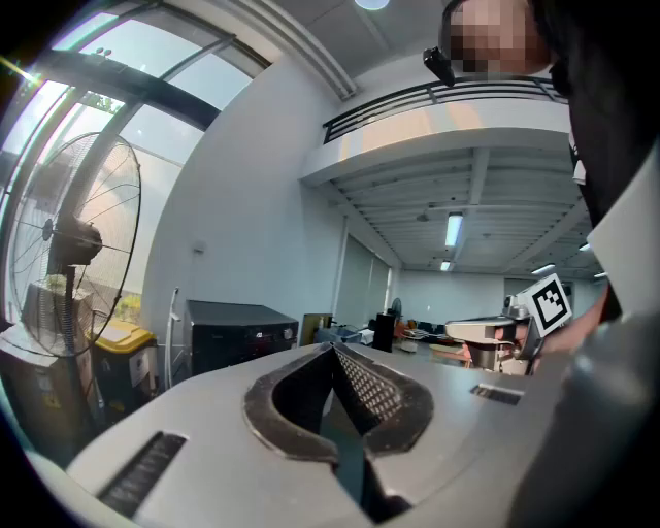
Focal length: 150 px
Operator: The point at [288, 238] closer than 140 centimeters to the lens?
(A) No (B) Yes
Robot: (A)
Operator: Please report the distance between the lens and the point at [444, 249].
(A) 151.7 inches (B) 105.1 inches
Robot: (A)
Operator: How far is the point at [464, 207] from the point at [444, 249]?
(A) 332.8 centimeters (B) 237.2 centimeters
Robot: (B)
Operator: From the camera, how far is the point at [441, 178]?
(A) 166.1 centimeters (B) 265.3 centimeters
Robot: (A)
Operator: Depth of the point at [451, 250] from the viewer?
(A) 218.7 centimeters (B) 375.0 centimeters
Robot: (B)
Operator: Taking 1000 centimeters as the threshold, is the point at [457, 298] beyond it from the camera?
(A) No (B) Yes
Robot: (A)
